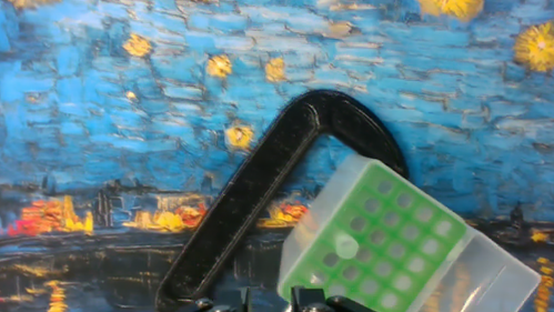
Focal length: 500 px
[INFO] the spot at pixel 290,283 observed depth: 14.7 in
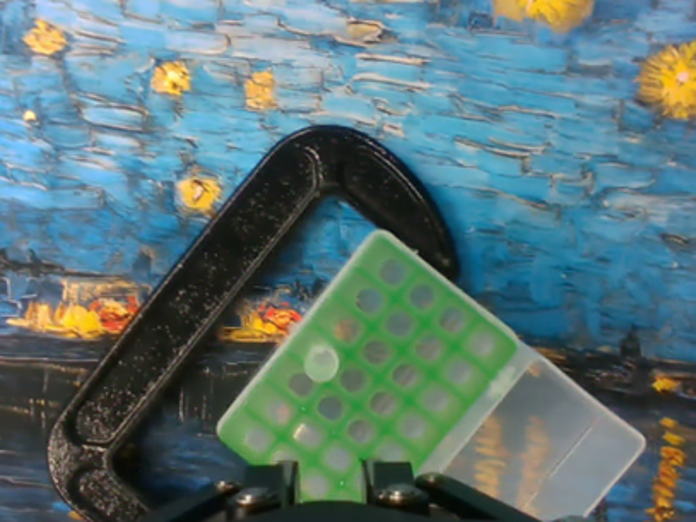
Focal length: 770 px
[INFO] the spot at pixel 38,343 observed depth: 19.3 in
